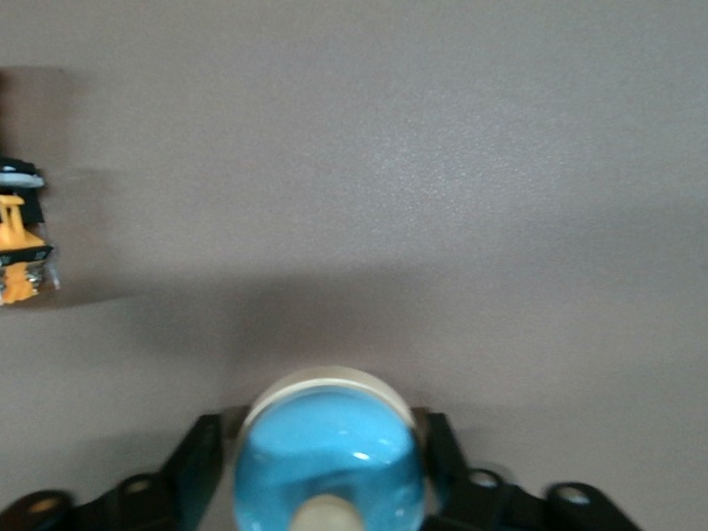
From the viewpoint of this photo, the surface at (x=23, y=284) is 13.6 centimetres away.
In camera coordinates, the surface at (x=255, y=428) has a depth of 13.1 centimetres.
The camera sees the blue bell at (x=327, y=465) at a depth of 12.1 centimetres.
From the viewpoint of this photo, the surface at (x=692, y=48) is 15.1 centimetres away.
